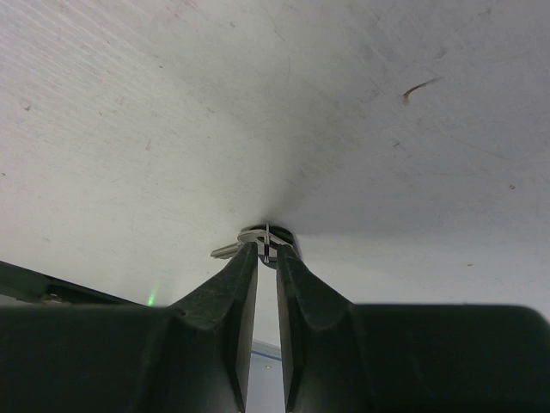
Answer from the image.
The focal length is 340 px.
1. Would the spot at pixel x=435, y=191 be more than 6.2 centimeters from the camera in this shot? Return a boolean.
True
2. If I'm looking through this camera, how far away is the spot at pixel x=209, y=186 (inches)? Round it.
5 inches.
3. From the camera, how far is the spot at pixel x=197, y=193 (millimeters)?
139 millimeters.
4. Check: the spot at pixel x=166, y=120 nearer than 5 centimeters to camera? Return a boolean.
False
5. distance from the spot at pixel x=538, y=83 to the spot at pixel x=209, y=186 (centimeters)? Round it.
11 centimeters.
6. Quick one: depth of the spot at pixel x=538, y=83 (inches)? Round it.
3 inches.
